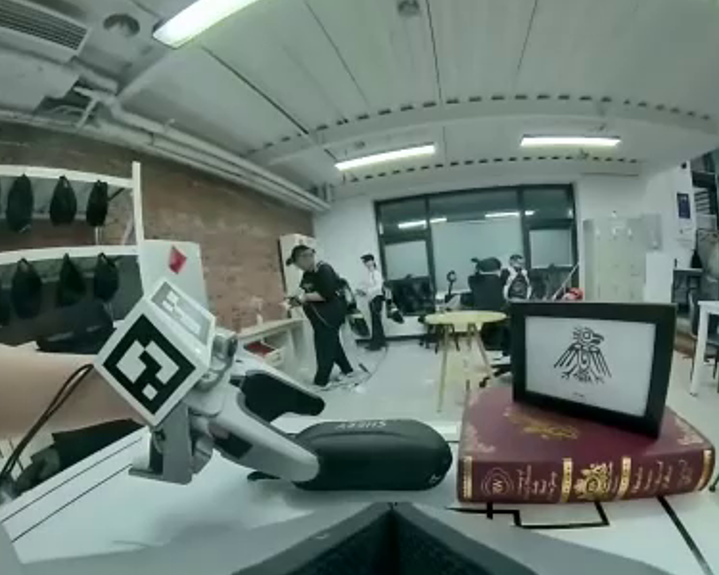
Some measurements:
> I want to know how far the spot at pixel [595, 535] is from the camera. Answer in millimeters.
114
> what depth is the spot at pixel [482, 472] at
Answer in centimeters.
17.6
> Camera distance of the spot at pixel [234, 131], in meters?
3.117
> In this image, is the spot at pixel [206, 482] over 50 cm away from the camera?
no
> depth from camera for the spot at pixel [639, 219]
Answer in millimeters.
3486
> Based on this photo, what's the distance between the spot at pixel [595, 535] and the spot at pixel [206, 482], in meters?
0.389
